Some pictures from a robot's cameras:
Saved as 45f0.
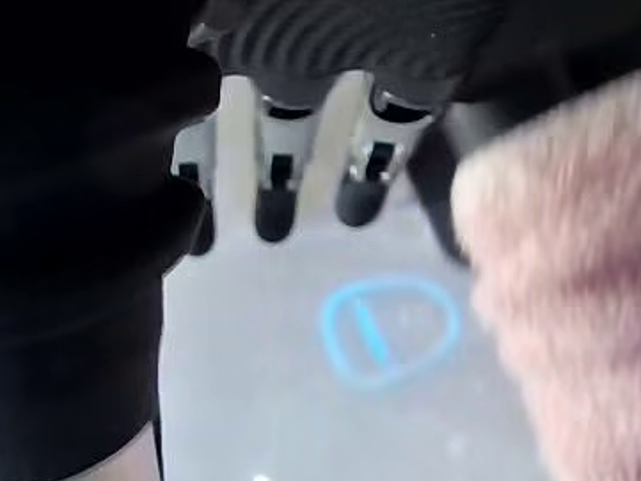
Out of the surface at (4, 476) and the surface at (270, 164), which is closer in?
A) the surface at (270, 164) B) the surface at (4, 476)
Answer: B
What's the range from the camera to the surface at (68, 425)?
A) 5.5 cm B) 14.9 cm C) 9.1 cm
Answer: A
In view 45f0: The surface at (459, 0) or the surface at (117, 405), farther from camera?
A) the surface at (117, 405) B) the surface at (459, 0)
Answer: B
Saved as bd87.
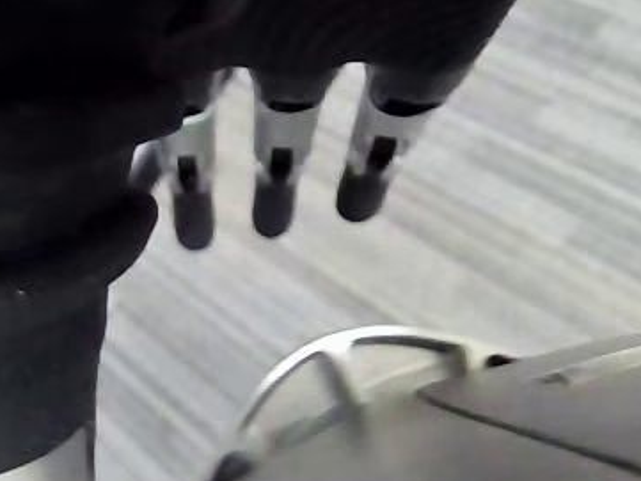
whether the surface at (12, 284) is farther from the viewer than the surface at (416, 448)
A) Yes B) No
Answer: B
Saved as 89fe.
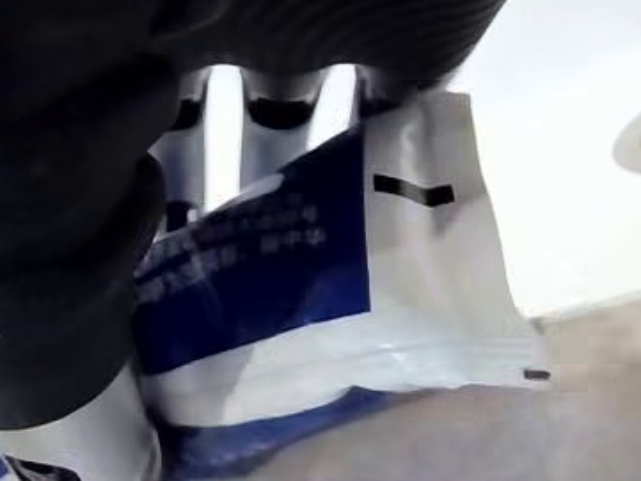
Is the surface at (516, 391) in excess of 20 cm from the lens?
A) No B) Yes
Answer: A
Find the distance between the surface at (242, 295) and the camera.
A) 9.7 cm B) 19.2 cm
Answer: A
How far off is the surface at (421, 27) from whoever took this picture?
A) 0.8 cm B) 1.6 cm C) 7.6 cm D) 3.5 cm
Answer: C
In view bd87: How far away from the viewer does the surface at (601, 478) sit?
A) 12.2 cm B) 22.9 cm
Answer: A
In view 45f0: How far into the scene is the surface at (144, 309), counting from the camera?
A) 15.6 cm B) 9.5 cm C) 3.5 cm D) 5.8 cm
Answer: D
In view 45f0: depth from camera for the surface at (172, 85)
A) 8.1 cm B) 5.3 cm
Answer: B
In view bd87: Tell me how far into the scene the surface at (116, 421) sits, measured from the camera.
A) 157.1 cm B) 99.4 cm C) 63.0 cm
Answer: C
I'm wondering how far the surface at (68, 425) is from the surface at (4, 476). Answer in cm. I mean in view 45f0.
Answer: 1.0 cm
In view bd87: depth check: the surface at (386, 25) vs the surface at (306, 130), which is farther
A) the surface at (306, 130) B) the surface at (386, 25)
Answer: A
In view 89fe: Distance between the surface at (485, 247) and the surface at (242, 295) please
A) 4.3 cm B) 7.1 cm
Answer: A
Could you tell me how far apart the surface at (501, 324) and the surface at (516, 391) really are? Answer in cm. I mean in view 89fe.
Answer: 1.5 cm
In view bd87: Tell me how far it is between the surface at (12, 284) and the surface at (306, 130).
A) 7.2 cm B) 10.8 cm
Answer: B
